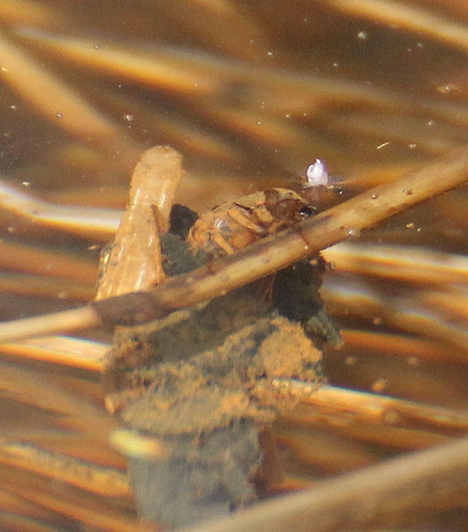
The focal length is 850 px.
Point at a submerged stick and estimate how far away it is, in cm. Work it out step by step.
Location: (142, 225)
Endpoints: (119, 294), (168, 147)
Apparent size = √((168 - 119)² + (294 - 147)²) = 155 px
Physical size ≈ 1.1 cm
Distance = focal length · physical size / apparent size = 850 · 1.1 / 155 = 6.0 cm
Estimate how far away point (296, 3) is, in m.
0.06
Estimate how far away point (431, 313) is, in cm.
6.9
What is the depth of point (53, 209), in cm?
7.2
